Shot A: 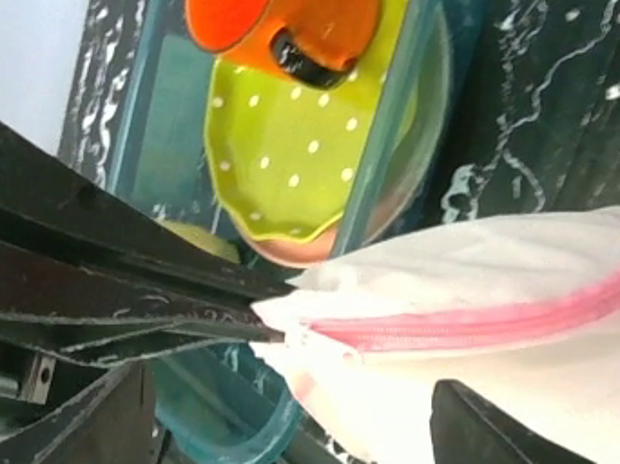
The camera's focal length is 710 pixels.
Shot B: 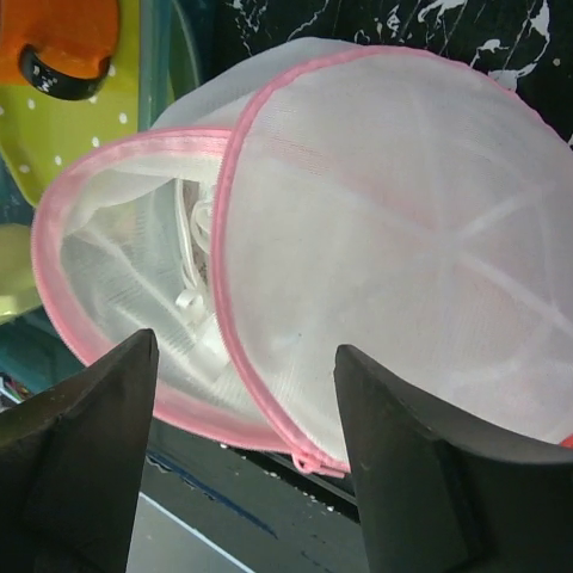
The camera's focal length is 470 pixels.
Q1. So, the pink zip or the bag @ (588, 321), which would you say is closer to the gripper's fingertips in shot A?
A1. the pink zip

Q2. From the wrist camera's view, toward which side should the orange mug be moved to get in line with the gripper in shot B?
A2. right

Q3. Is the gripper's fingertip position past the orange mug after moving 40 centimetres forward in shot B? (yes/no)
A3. yes

